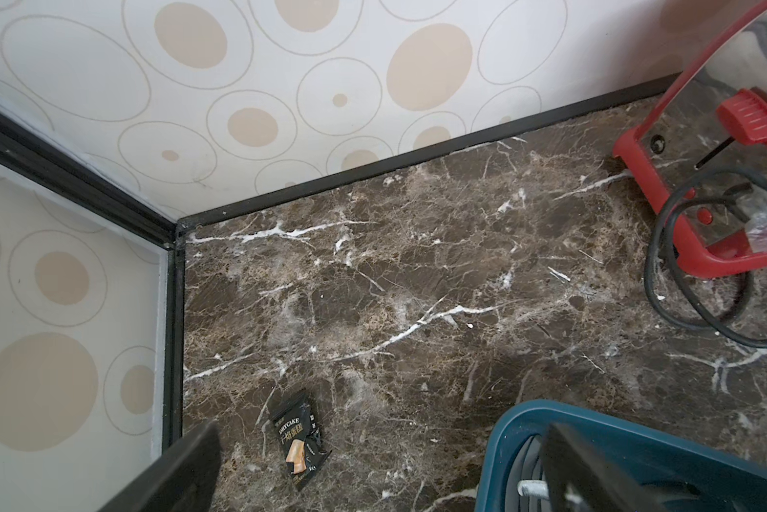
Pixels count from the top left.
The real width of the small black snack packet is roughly 4 centimetres.
